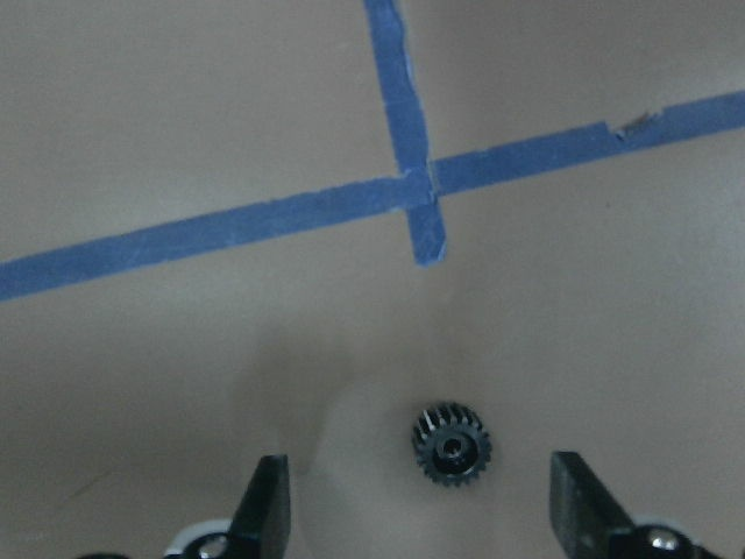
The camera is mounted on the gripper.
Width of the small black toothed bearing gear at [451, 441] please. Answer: It's about 21 mm across.
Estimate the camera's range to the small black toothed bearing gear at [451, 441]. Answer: Depth: 157 mm.
